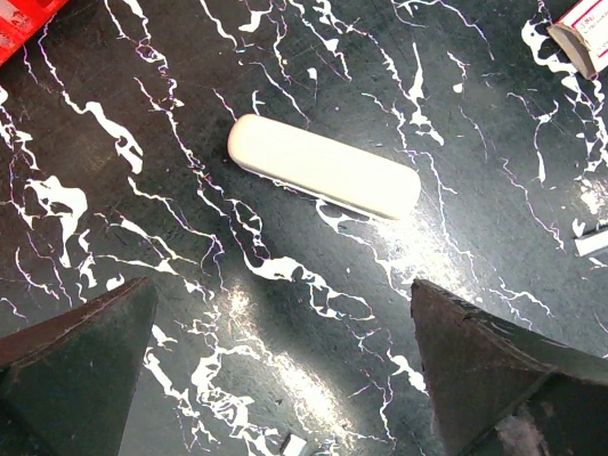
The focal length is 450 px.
(1) Which is further into the scene, pixel (270, 180) or pixel (535, 441)?
Solution: Pixel (270, 180) is further away.
(2) How much distance lies between pixel (270, 180) and pixel (535, 441), point to point (centimeters)? Roughly is fine.
Solution: Best guess: 22 centimeters.
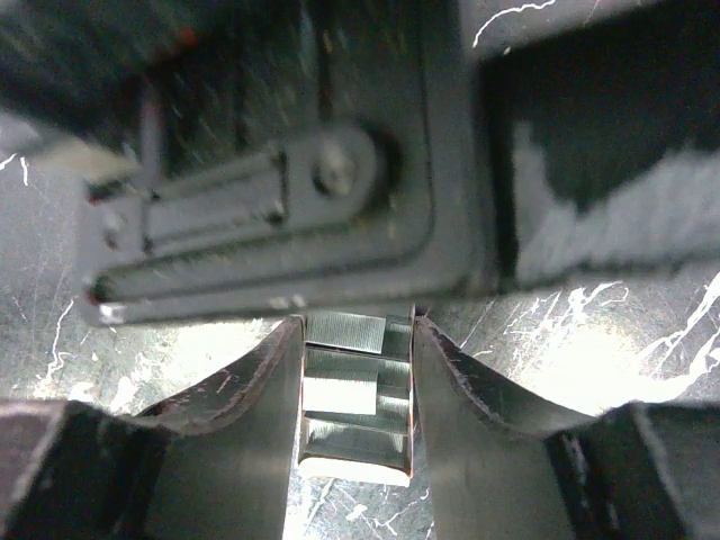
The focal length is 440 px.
(3) Which is further into the scene, pixel (502, 404) or pixel (494, 43)?
Solution: Pixel (494, 43) is further away.
(4) How much distance lies between pixel (324, 422) and pixel (165, 343), point to point (centimeters)? Roughly is fine.
Solution: Best guess: 7 centimeters.
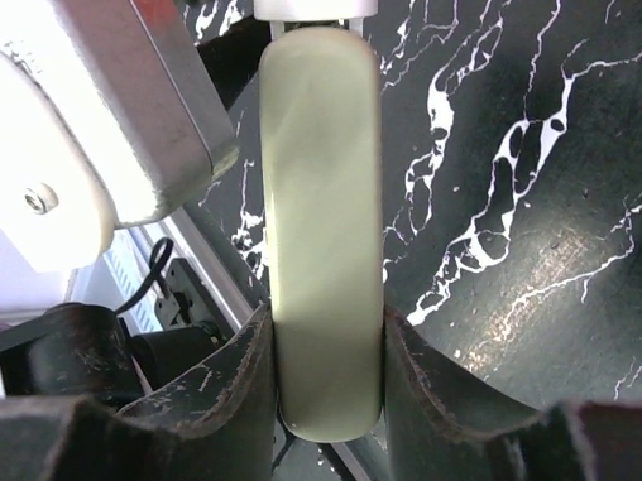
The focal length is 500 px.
(5) Which is further into the scene, pixel (335, 384) or pixel (24, 78)?
Solution: Pixel (335, 384) is further away.
(6) How much distance lies between pixel (360, 216) and pixel (24, 78), point to point (centimeters)? Roughly is fine.
Solution: Best guess: 7 centimeters.
